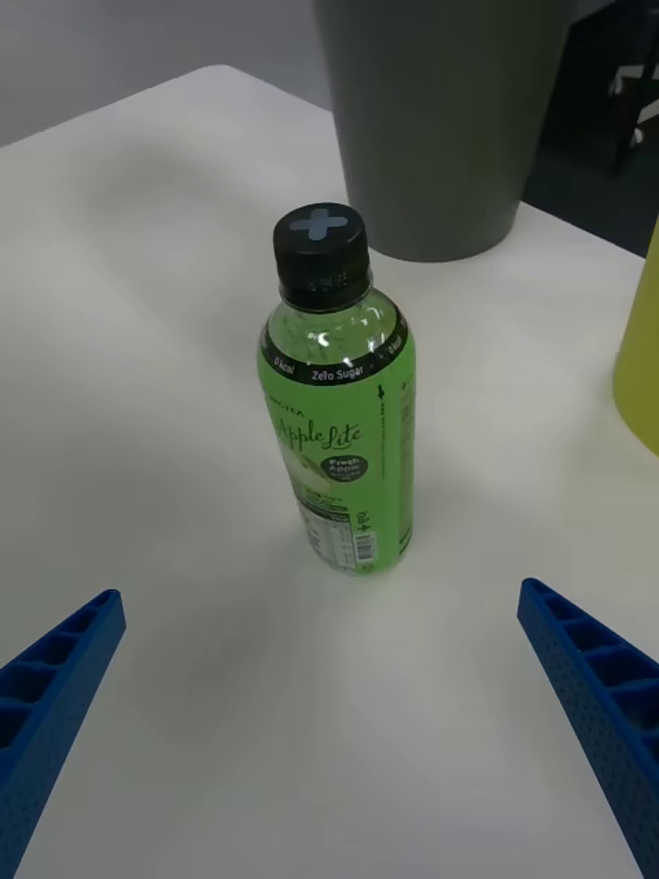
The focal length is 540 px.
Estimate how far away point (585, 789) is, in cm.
24.3
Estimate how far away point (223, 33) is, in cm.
161.0
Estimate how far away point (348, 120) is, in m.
0.421
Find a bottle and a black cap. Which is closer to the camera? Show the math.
Bottle: pixel (337, 377), depth ≈ 18.8 cm
Black cap: pixel (316, 257), depth ≈ 16.4 cm
Depths: 16.4 < 18.8
Answer: black cap
